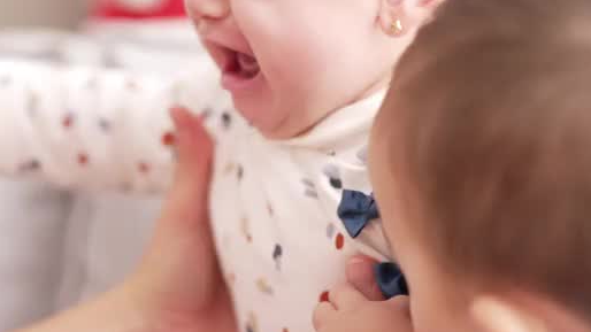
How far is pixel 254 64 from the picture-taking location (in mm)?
877

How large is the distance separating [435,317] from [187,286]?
0.42 m

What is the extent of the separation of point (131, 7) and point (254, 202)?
1.87 m

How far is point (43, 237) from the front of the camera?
49.2 inches

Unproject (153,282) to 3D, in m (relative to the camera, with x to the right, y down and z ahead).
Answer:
(-0.12, 0.10, 0.99)

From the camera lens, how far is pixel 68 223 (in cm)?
125

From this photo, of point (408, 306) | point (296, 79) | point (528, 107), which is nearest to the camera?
point (528, 107)

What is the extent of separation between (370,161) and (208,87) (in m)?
0.41

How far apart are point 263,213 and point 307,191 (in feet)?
0.18

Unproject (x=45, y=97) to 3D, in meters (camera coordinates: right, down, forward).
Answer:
(-0.22, -0.06, 1.07)

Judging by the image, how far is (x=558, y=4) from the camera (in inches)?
21.5

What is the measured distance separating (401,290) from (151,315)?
1.03 ft

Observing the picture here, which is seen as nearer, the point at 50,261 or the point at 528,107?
the point at 528,107

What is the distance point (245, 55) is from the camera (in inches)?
34.5

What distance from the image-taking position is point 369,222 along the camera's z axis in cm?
78

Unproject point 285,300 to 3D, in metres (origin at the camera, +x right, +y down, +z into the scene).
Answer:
(-0.01, 0.10, 0.89)

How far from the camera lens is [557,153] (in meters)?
0.53

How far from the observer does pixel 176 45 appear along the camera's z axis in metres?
1.30

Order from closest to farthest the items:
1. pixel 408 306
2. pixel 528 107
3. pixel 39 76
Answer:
1. pixel 528 107
2. pixel 408 306
3. pixel 39 76

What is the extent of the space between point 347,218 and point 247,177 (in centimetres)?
20

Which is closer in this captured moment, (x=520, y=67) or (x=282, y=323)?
(x=520, y=67)

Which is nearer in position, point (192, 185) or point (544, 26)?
point (544, 26)

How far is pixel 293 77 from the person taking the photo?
2.78ft
